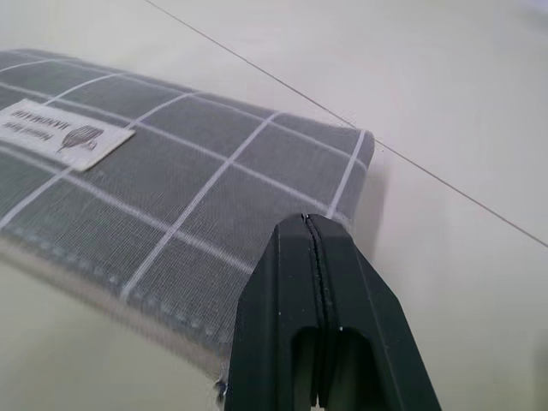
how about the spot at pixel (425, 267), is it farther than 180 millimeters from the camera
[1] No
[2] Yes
1
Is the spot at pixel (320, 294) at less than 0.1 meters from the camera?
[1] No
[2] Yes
2
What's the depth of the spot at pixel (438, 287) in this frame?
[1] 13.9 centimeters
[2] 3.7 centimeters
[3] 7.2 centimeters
1
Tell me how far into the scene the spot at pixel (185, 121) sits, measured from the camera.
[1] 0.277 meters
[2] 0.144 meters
2
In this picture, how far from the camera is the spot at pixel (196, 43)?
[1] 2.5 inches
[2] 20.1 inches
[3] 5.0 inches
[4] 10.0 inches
4
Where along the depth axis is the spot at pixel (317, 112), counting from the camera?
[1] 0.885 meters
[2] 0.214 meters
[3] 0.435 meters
2
